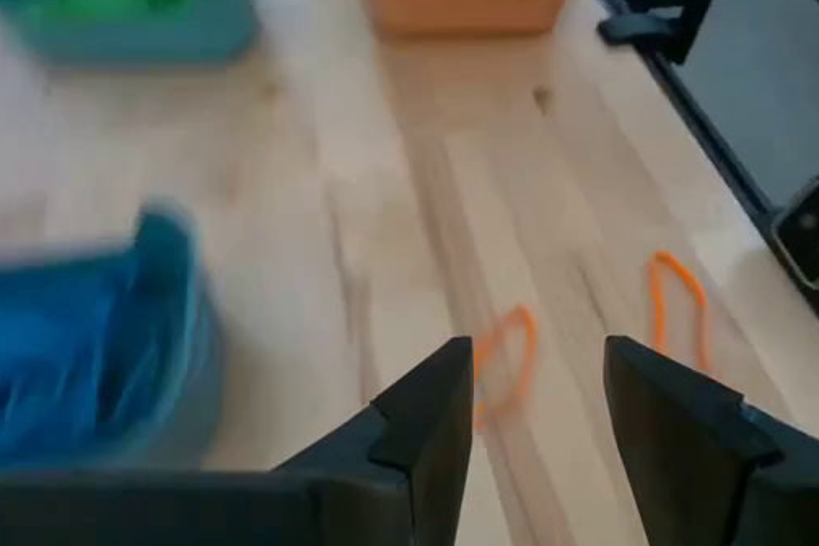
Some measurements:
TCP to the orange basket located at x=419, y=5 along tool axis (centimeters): 29.5
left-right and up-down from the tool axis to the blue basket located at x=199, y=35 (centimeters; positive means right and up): -19.1, 8.6
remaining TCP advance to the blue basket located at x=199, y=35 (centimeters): 25.6
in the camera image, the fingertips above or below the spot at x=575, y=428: above
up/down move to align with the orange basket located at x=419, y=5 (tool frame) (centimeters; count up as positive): 10.6
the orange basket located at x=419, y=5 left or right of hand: left
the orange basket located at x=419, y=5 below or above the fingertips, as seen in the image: above
